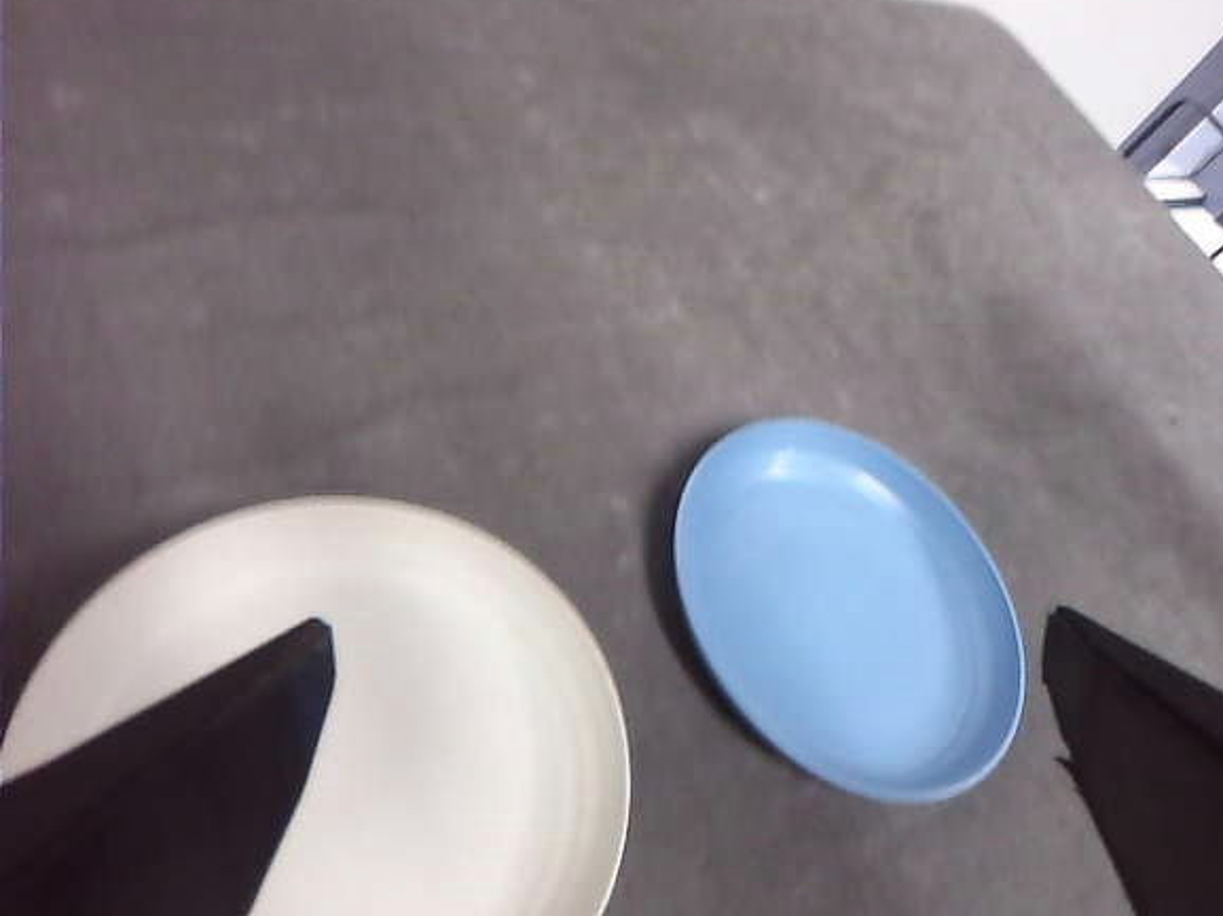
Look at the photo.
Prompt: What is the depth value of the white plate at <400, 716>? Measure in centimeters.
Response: 36.9

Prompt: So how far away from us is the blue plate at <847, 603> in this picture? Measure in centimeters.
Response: 49.5

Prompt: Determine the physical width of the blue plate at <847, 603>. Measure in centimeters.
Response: 20.2

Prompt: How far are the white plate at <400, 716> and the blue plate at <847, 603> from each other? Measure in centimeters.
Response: 23.0

